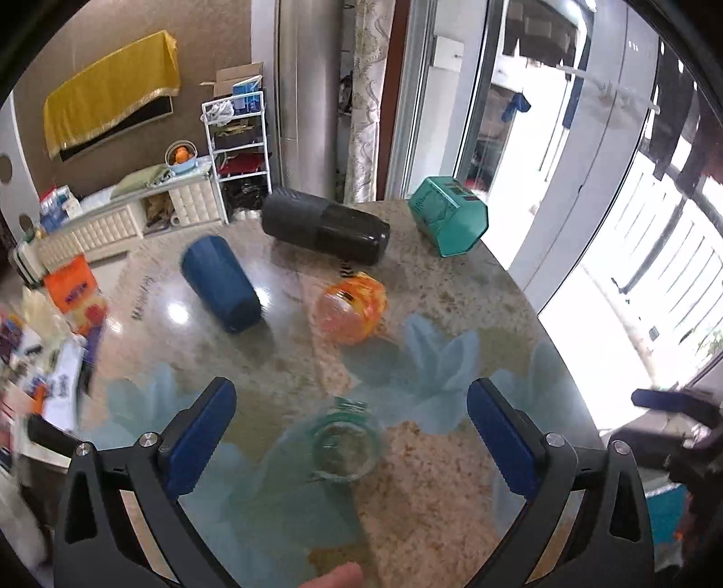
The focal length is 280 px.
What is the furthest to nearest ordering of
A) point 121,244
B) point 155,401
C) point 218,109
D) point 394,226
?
point 121,244, point 218,109, point 394,226, point 155,401

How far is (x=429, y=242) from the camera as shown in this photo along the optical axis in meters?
0.43

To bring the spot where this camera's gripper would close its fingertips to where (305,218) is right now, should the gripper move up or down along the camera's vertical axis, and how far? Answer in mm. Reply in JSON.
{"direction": "up", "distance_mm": 142}

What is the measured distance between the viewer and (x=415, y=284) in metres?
0.38

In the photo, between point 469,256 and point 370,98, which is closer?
point 469,256

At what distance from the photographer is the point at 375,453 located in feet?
0.77

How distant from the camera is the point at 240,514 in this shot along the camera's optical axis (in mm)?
183

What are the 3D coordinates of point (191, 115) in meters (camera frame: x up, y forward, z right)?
(1.174, 1.236, -1.042)

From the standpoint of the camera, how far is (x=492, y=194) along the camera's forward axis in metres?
1.69

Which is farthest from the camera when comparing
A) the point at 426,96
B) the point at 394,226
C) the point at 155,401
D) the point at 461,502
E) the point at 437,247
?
the point at 426,96

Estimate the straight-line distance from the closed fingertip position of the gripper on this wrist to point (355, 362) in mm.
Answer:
169

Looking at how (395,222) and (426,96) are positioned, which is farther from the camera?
(426,96)

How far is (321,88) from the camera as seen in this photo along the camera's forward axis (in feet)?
3.64

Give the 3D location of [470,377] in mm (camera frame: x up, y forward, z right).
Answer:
(-88, 289, 131)

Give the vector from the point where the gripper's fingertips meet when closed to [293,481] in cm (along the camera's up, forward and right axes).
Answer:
(-13.1, 8.1, -5.7)

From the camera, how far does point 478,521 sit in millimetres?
186

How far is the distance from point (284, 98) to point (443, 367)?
1481 mm

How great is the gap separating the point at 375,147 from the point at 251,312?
1353 millimetres

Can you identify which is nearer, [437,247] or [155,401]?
[155,401]

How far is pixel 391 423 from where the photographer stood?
255mm

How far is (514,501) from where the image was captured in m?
0.20

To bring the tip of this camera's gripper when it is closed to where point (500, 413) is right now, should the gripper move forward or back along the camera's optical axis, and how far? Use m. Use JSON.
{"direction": "back", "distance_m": 0.049}

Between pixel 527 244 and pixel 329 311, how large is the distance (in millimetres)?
661

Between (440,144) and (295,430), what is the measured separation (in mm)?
1709

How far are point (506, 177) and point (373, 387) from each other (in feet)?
6.96

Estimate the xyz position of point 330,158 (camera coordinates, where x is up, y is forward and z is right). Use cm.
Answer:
(82.6, 145.7, -15.0)

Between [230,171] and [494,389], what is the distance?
5.540 feet
